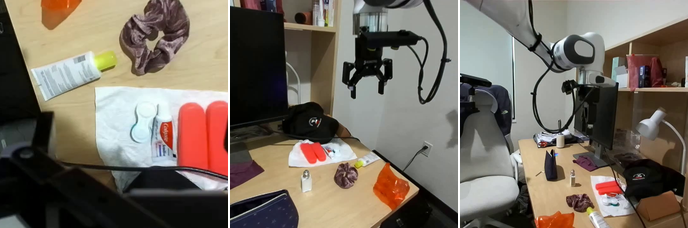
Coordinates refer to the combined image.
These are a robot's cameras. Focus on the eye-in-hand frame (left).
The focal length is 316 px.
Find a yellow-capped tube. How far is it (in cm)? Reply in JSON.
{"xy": [72, 72], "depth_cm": 45.2}
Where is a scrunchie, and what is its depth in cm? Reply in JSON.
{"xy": [157, 34], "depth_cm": 44.7}
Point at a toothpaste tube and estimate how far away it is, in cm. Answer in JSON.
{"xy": [164, 137], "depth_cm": 47.8}
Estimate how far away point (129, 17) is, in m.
0.44
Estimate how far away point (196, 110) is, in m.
0.46
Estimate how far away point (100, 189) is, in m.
0.09
